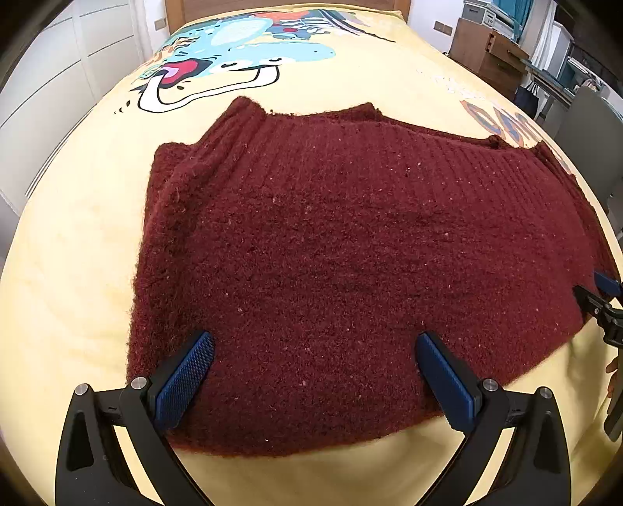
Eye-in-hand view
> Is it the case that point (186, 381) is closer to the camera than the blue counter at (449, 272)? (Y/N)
can't see any blue counter
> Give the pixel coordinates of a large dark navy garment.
no large dark navy garment visible
